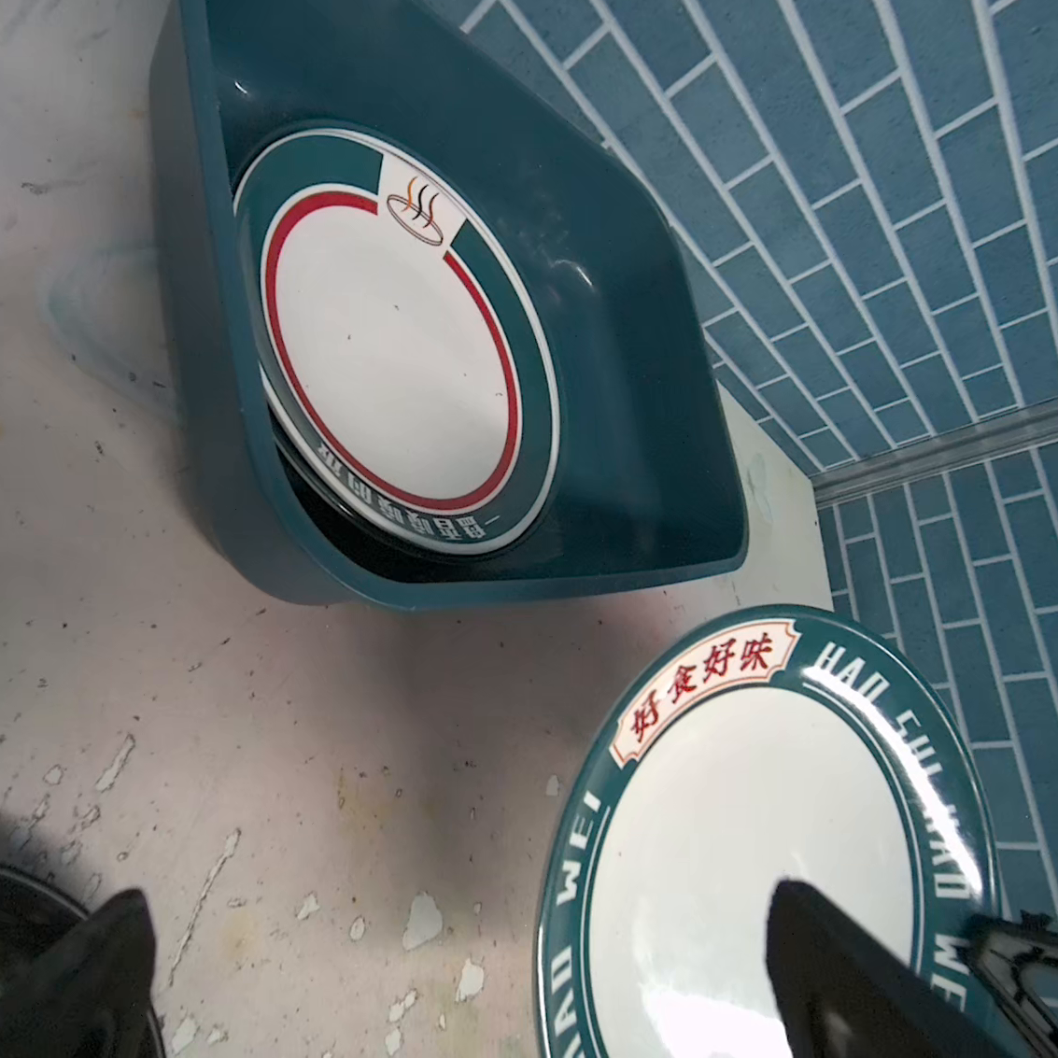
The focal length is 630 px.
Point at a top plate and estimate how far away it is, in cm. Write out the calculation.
Position in the image: (403, 355)
Edges: (367, 134), (438, 551)
Apparent size = sqrt((438 - 367)**2 + (551 - 134)**2) = 423 px
Actual size ~ 18.9 cm
Depth = focal length * actual size / apparent size = 630 * 18.9 / 423 = 28.1 cm
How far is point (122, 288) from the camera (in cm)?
22.8
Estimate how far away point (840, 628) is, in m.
0.202
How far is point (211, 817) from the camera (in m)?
0.207
